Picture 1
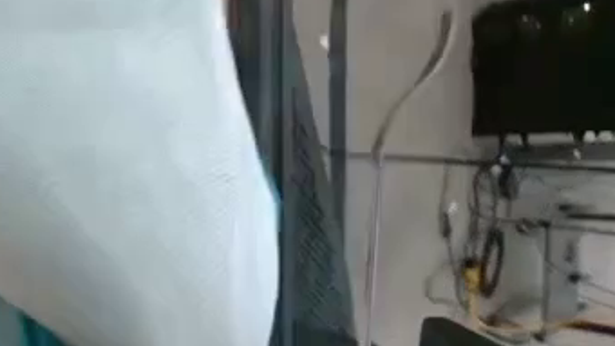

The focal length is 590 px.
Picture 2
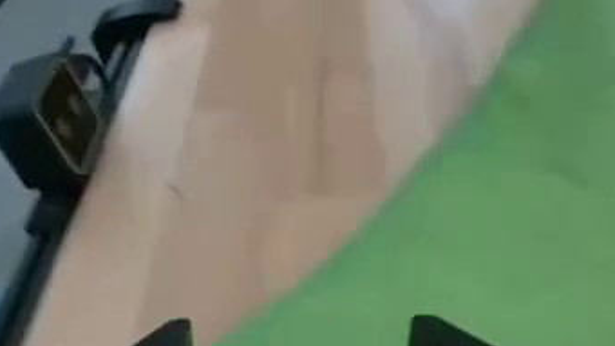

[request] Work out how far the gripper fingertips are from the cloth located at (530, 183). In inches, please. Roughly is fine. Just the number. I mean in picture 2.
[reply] 6
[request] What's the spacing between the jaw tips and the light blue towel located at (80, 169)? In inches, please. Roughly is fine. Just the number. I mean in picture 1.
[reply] 2
